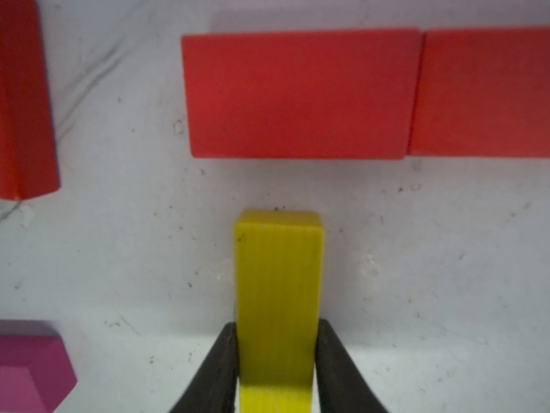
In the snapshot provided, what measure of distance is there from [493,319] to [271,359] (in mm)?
87

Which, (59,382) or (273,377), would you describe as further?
(59,382)

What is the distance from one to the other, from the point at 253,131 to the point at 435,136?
0.159 feet

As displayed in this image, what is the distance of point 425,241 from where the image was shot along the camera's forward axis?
84 mm

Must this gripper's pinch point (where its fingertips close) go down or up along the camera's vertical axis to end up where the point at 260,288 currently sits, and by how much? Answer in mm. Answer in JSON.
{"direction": "up", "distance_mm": 24}

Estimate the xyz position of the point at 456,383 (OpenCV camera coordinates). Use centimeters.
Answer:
(7.8, 7.1, 10.0)

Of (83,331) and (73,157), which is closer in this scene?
(73,157)

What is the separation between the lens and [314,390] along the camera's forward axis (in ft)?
0.348

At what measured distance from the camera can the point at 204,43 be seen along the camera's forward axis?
2.32 inches

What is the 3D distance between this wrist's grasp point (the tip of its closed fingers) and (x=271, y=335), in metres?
0.016

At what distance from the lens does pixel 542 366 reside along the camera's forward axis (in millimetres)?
94

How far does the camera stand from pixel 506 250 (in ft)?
0.271

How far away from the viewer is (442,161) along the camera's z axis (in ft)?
0.250

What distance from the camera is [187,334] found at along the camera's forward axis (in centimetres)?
10.5

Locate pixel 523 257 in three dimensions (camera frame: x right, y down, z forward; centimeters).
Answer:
(8.8, 1.7, 8.3)

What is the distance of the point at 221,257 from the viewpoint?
0.304 feet

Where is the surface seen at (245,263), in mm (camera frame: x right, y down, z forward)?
(-10, 17, 75)

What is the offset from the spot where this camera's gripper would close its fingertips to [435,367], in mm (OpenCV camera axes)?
(67, 14, 3)

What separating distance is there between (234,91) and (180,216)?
0.163 ft

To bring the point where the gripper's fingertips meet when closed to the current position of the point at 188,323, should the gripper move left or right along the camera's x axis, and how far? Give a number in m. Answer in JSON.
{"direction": "left", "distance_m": 0.039}

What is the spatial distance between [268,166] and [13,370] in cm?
13.6

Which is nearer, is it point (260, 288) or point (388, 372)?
point (260, 288)

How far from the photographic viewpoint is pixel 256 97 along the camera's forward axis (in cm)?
6.1

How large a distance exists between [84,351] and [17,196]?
0.078m
